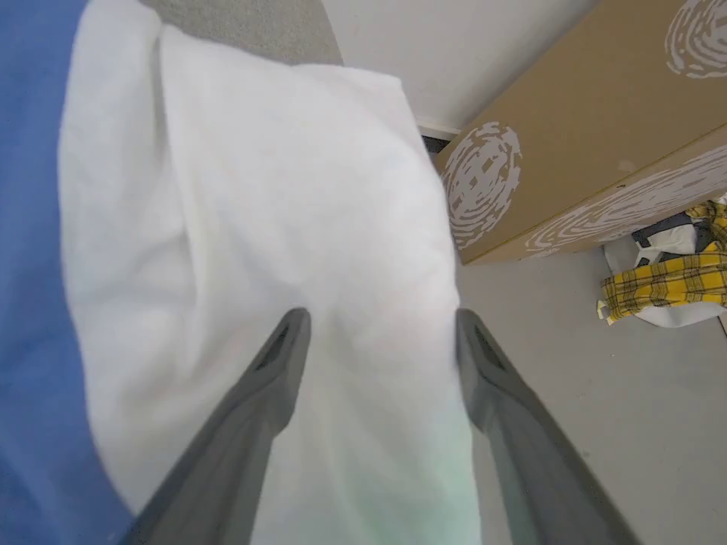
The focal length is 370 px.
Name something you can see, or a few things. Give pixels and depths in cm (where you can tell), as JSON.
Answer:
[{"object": "garment", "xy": [241, 188]}, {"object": "brown box", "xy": [620, 113], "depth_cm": 47.9}]

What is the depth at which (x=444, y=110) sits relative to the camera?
0.776 metres

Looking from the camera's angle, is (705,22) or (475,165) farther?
(475,165)

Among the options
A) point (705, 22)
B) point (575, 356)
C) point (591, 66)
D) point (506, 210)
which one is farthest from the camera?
point (575, 356)

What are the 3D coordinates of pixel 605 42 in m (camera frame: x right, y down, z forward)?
(0.342, -0.326, 0.498)

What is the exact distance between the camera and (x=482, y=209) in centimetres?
67.6

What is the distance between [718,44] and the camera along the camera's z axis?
390 millimetres

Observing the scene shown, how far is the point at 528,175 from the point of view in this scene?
23.48 inches

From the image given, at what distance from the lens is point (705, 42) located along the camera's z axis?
1.313 ft

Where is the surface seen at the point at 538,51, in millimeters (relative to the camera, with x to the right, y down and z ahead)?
(323, -408, 663)

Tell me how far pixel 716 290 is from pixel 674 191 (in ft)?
0.847

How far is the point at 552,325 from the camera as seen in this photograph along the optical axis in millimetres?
776

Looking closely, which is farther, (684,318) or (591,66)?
(684,318)

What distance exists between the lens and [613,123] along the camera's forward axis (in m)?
0.487

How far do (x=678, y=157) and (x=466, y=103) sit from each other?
437 millimetres

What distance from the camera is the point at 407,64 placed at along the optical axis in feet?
2.072

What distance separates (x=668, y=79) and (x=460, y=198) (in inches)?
14.21

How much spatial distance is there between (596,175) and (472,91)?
13.47 inches
